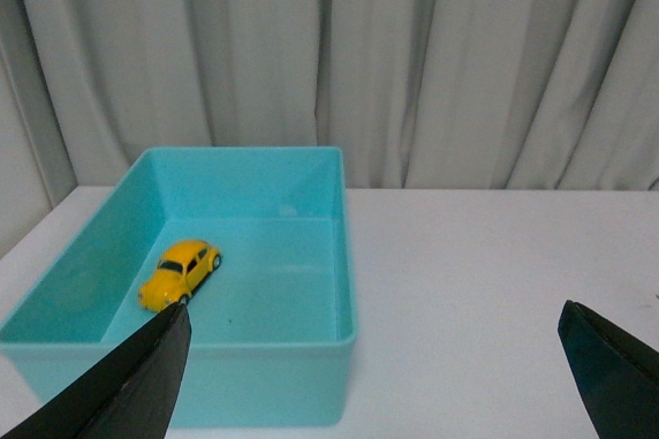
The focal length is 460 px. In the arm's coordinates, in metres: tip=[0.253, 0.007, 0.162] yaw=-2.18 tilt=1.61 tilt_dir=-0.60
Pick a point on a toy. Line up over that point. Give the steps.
Toy: pixel (180, 273)
Going straight down, the gripper lands: below the image
Gap right in the image ≈ -0.146 m
Gap up in the image ≈ 0.283 m
Image right, in the arm's axes = (cos(yaw), sin(yaw)) = (cos(-2.18), sin(-2.18)) = (-0.572, -0.820)
Image up, in the arm's axes = (-sin(yaw), cos(yaw)) = (0.820, -0.572)
Move = gap right × image right + gap up × image up = -0.146 × (-0.572, -0.820) + 0.283 × (0.820, -0.572) = (0.316, -0.042) m
Goal = tip + move = (0.253, 0.007) + (0.316, -0.042) = (0.569, -0.035) m
Distance to move = √(0.316² + (-0.042)²) = 0.319 m
Lined up already (within 0.02 m)? 0.319 ≥ 0.02, so no
